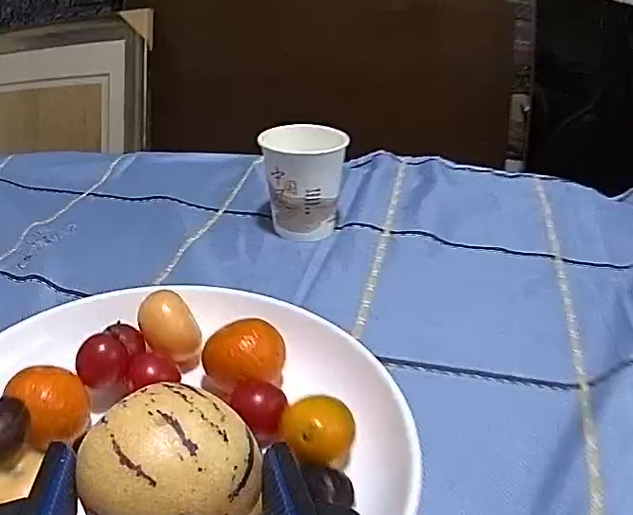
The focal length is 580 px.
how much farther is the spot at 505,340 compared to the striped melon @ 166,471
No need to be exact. 286 millimetres.
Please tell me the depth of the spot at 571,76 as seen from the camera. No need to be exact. 1092 millimetres.
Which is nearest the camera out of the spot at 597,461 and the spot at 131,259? The spot at 597,461.
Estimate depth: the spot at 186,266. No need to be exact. 457 millimetres.
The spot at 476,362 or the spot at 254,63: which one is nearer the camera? The spot at 476,362.
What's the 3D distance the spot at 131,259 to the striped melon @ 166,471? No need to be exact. 381 millimetres.
